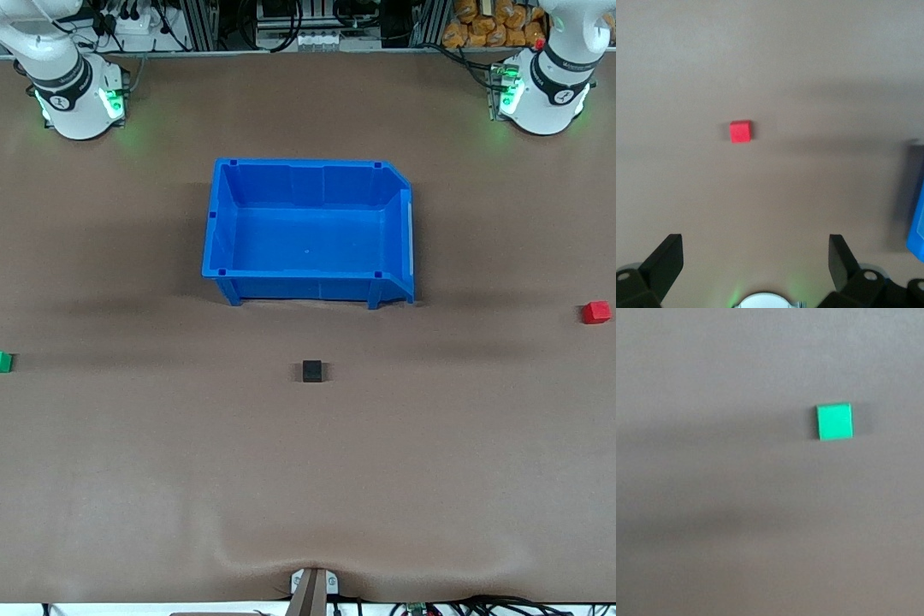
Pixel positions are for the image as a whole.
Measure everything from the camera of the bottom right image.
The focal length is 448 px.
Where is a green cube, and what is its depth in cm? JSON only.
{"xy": [834, 421], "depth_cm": 47.4}
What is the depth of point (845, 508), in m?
0.533
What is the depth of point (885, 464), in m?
0.516
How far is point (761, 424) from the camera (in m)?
0.504
